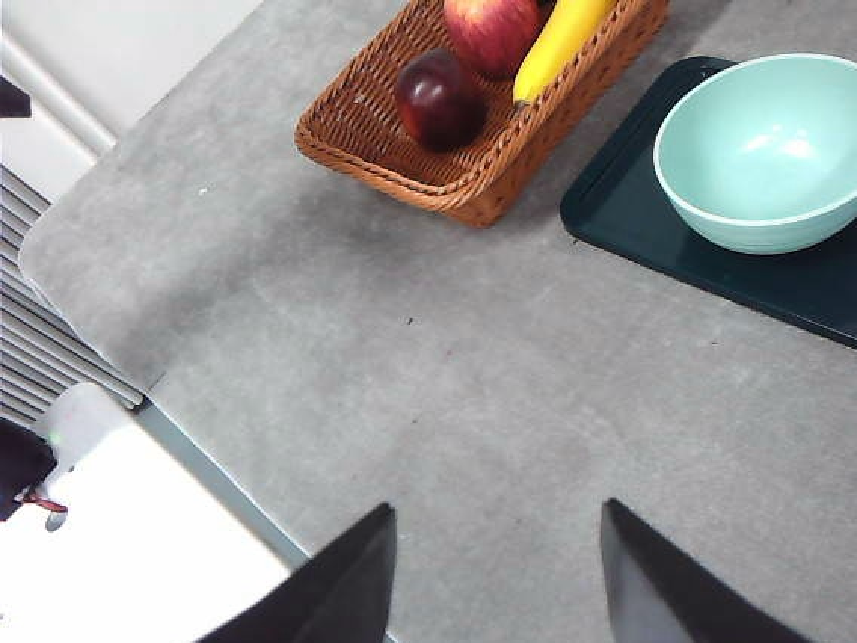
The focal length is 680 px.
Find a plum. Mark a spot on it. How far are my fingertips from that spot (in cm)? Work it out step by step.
Where the fingertips would meet: pixel (500, 523), depth ≈ 12.3 cm
Plum: pixel (439, 94), depth ≈ 48.0 cm
Ahead = object depth - fingertip depth = 48.0 - 12.3 = 35.7 cm
Right of the fingertips ≈ -4.0 cm
Down from the fingertips ≈ -21.7 cm
Distance = √(ahead² + right² + down²) = √(35.7² + (-4.0)² + (-21.7)²) = 42.0 cm
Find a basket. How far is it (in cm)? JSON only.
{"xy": [379, 151], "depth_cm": 54.4}
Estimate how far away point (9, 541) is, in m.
0.481
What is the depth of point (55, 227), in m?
0.688
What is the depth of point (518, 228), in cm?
46.6
